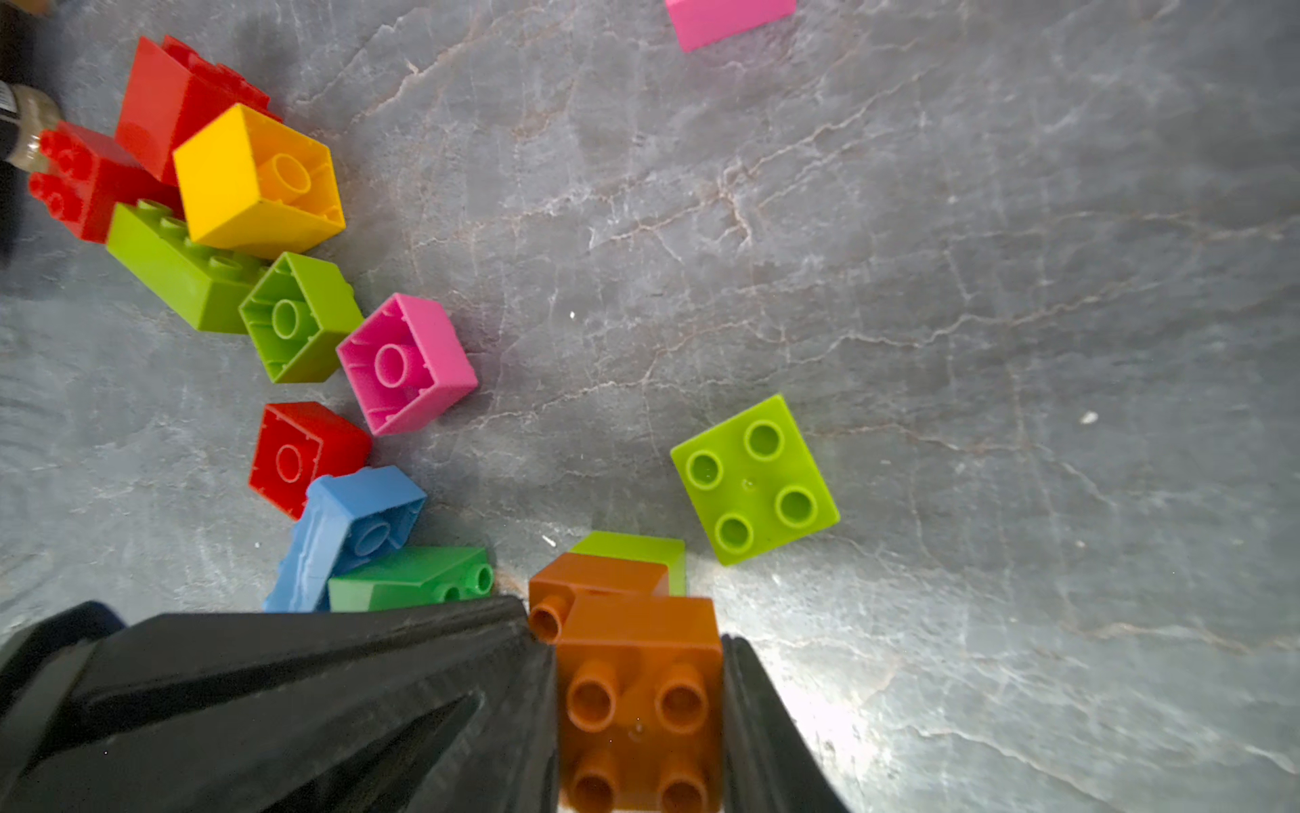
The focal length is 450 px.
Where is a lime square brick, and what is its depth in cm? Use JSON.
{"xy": [755, 486], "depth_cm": 11.4}
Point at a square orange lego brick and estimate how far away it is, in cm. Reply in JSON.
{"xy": [638, 648], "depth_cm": 8.4}
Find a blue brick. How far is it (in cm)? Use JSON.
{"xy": [363, 509], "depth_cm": 14.9}
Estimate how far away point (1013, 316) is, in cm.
11.0
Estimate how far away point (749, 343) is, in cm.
13.1
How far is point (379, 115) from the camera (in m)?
0.171
